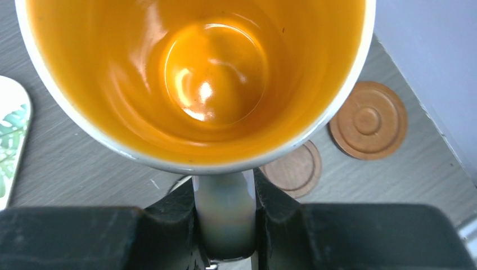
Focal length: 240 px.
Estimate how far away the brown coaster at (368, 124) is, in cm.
34.0
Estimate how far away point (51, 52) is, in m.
0.07
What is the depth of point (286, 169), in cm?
32.5
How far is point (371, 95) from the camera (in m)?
0.34
